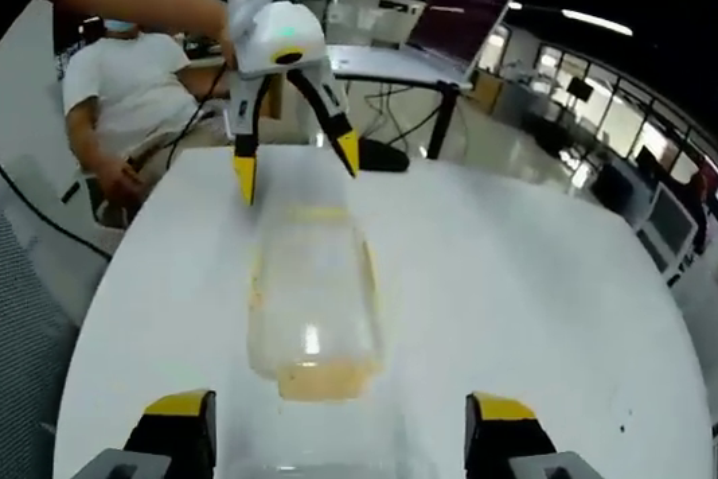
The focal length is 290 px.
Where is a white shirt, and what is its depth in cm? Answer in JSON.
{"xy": [143, 98], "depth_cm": 55.5}
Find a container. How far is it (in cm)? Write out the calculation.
Location: (313, 300)
Edge pixels: (249, 303), (377, 303)
Span in pixels = 377 - 249 = 128 px
Real span: about 11.3 cm
Distance = focal length * real span / span in pixels = 290 * 11.3 / 128 = 25.6 cm
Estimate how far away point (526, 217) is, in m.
0.392
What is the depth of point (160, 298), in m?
0.230
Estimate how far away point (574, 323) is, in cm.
25.8
